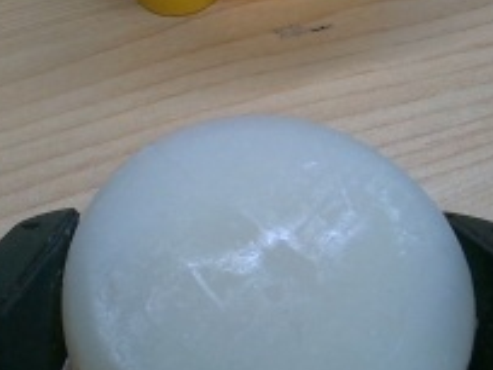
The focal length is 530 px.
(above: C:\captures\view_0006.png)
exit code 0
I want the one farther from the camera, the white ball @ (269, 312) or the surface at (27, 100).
surface at (27, 100)
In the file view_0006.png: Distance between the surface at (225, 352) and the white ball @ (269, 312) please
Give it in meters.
0.008
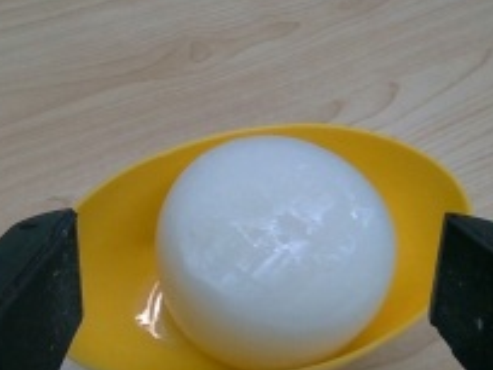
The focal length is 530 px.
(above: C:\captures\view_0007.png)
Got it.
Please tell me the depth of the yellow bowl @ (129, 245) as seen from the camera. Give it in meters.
0.158
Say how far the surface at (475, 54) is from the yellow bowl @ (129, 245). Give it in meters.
0.224
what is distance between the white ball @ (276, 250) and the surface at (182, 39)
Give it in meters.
0.170
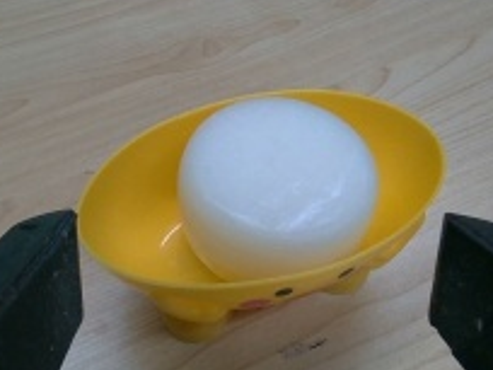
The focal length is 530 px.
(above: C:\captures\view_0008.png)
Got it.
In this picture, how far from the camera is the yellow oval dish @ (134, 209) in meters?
0.184
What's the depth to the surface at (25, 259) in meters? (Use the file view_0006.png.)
0.075
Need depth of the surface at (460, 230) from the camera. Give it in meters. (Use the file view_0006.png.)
0.092
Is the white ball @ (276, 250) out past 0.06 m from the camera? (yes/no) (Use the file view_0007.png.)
Yes.
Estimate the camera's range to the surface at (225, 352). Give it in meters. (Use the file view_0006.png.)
0.070
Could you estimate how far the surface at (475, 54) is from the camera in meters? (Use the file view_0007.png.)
0.292
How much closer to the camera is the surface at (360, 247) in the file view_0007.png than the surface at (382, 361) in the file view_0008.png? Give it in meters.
0.061
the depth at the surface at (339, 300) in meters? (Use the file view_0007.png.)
0.132
